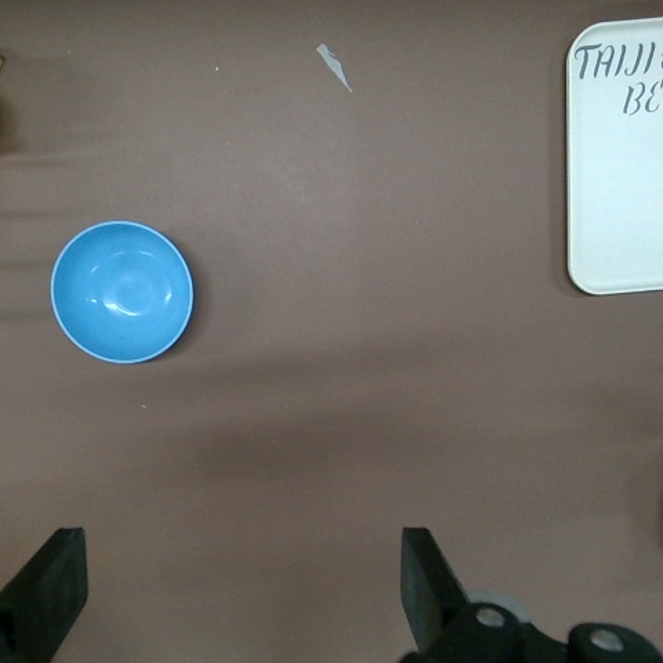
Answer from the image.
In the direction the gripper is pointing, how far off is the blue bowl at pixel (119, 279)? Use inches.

That'd be 15.2 in.

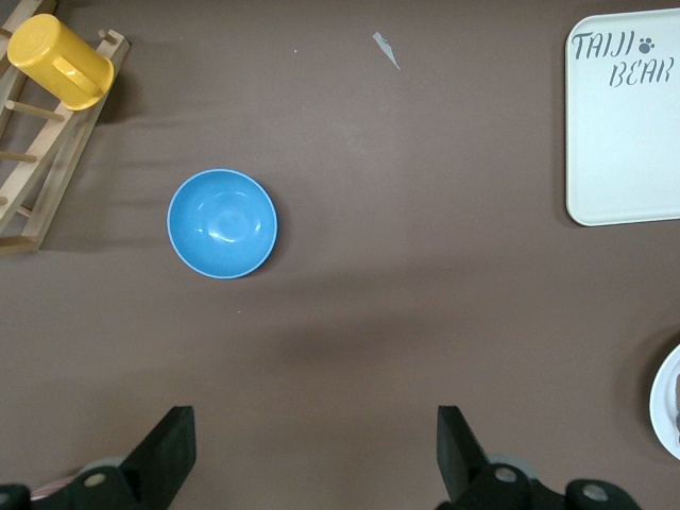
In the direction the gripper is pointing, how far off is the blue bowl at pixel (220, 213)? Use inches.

That'd be 15.1 in.

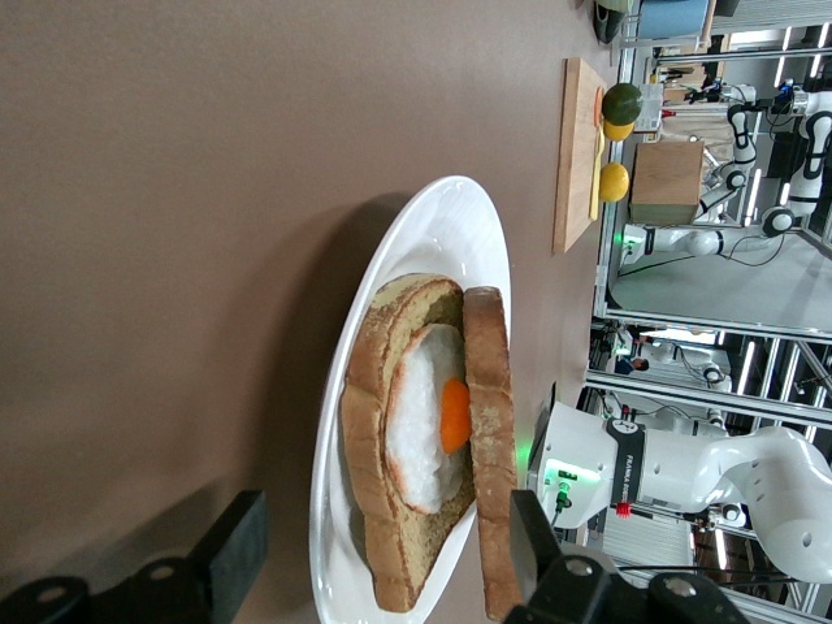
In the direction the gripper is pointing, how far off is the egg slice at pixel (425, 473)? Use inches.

That'd be 2.2 in.

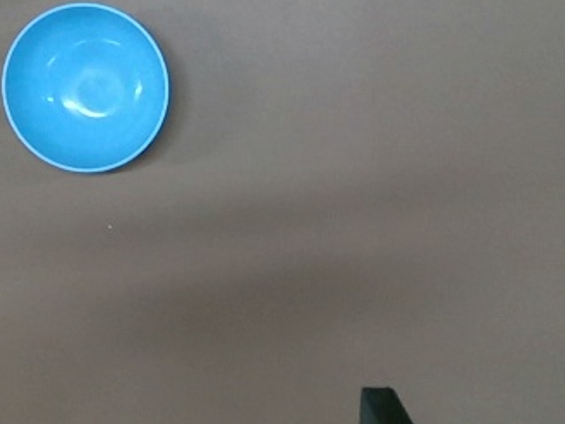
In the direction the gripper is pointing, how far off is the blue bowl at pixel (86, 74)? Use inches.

That'd be 16.2 in.

